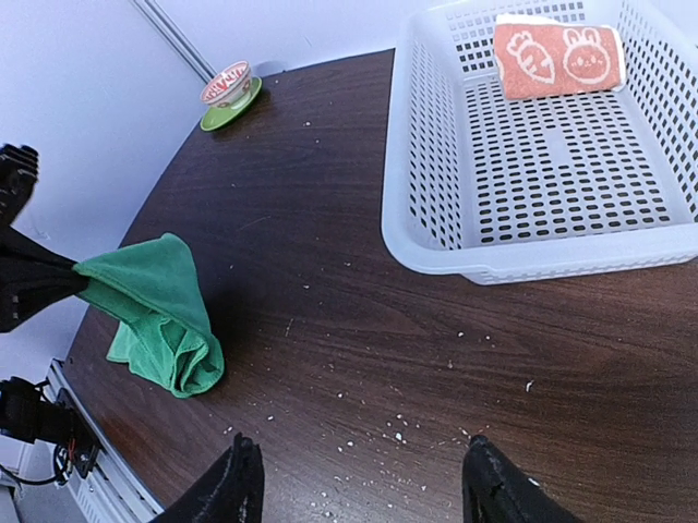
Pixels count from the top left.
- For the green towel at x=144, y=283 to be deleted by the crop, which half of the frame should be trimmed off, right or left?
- Left.
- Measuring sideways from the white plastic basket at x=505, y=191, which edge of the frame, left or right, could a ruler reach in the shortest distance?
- Right.
